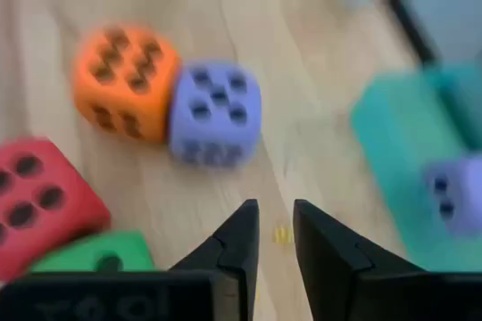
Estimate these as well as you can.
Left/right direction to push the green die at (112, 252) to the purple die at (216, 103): right.
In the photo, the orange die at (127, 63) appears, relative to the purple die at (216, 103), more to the left.
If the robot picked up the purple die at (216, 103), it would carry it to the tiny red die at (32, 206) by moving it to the left in the frame.
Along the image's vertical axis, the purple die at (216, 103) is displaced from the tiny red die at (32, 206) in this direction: up.
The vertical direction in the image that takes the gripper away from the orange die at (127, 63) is down.
